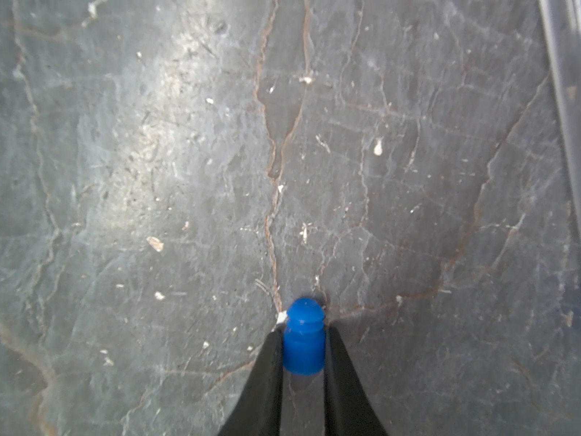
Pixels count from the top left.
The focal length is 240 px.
Looking at this photo, what's the depth of the point at (496, 297)? Reply in plain English.
That's 10.3 cm.
Looking at this photo, what's the depth of the point at (44, 393)? Reply in plain English.
It's about 10.0 cm away.
How far is the point at (240, 29) from where the picture was taken? Reply in plain English.
Maybe 8.2 cm.
Estimate how far the point at (44, 393) lies from the point at (459, 222) in the physical scene. Reply in plain English.
My estimate is 17.6 cm.
Can you tell how far the point at (449, 141) is from the camera? Reply in plain English.
I'd say 9.1 cm.
Does the point at (352, 378) fall at a range of less than 10 cm from the camera?
Yes
the depth at the point at (165, 334)? Reply in plain English.
9.9 cm.
Q: distance between the point at (165, 334) and the point at (449, 141)? Reply in plain English.
roughly 13.1 cm
